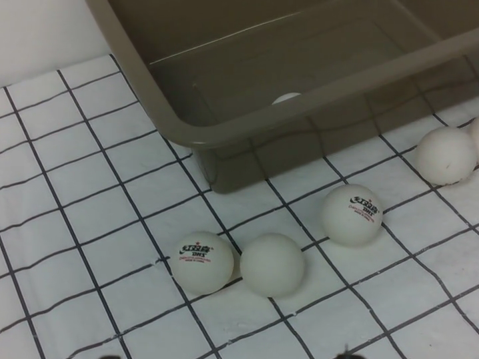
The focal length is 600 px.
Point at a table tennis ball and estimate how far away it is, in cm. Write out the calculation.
Location: (273, 257)
Edge pixels: (239, 265), (305, 265)
Size in the image = 305 - 239 = 66 px
Physical size ≈ 4.0 cm
Depth = focal length × physical size / size in the image = 600 × 4.0 / 66 = 36.4 cm
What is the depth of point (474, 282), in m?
0.376
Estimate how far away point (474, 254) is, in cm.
38.8
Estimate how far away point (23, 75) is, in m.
0.525
